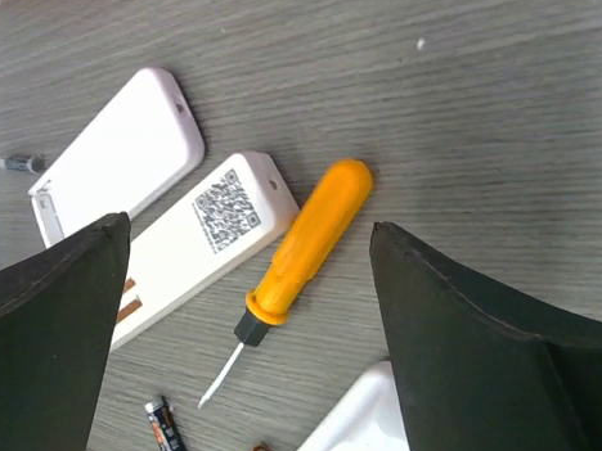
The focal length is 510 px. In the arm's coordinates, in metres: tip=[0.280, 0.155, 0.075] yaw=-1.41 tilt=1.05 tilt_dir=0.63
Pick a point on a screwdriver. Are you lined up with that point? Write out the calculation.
Screwdriver: pixel (340, 194)
Going straight down, the gripper lands at: (323, 220)
Offset right in the image: about 0.006 m
Offset up in the image: about 0.009 m
Image right, in the arm's axes = (cos(yaw), sin(yaw)) = (cos(-1.41), sin(-1.41)) = (0.160, -0.987)
Image up, in the arm's axes = (-sin(yaw), cos(yaw)) = (0.987, 0.160)
Move = offset right * image right + offset up * image up = 0.006 * (0.160, -0.987) + 0.009 * (0.987, 0.160) = (0.010, -0.004) m
Target = tip + move = (0.280, 0.155) + (0.010, -0.004) = (0.290, 0.151) m
Distance to move = sqrt(0.010^2 + (-0.004)^2) = 0.011 m
Lined up (within 0.02 m)? 0.011 < 0.02, so yes
